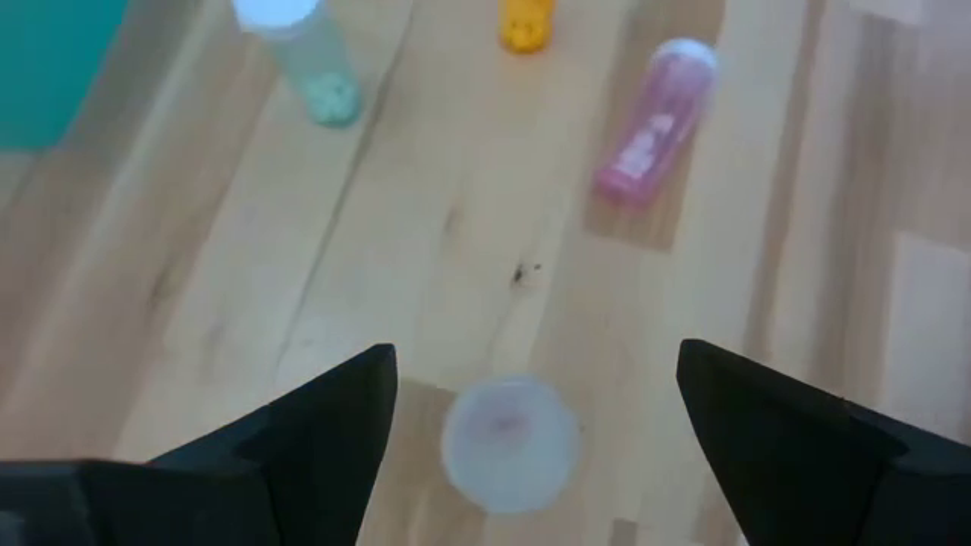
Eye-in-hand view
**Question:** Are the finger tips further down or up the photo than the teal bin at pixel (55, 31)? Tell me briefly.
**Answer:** The finger tips are further down in the photo.

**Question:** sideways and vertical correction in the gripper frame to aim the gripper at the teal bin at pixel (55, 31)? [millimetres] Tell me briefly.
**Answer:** Shift 173 mm to the left and 80 mm up.

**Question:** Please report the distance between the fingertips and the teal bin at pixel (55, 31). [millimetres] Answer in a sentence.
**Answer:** The teal bin at pixel (55, 31) is located 217 mm from the end effector's fingertips.

